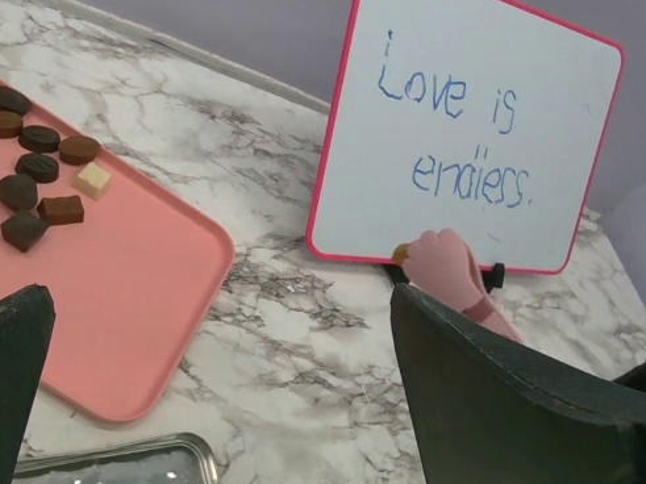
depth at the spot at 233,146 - 638mm
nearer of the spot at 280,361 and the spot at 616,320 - the spot at 280,361
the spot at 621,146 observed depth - 964mm
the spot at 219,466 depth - 419mm
